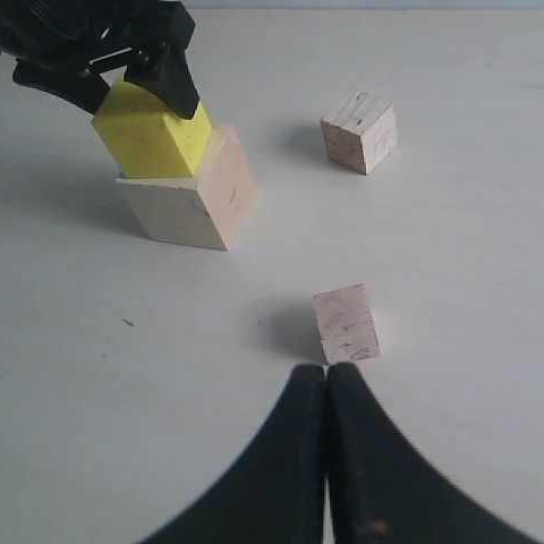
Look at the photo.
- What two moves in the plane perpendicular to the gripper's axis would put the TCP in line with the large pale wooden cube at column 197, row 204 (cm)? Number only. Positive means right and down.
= -9.6, 5.0
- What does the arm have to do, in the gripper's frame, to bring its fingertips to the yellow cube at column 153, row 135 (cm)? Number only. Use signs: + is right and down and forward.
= -12.1, -0.8, 32.3
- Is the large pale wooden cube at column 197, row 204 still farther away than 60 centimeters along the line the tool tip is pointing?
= No.
